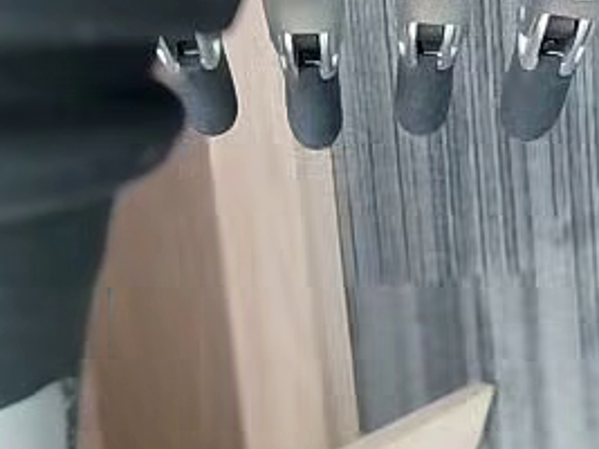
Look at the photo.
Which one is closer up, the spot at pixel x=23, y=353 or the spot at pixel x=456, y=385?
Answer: spot at pixel x=23, y=353
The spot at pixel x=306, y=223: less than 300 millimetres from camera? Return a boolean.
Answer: false
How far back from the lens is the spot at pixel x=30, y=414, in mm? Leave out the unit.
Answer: 63
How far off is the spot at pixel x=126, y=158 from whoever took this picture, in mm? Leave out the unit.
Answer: 61
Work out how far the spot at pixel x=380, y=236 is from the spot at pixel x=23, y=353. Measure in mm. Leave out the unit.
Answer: 685
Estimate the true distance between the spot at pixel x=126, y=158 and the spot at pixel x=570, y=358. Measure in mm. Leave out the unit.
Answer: 648
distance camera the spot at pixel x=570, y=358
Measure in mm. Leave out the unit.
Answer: 639
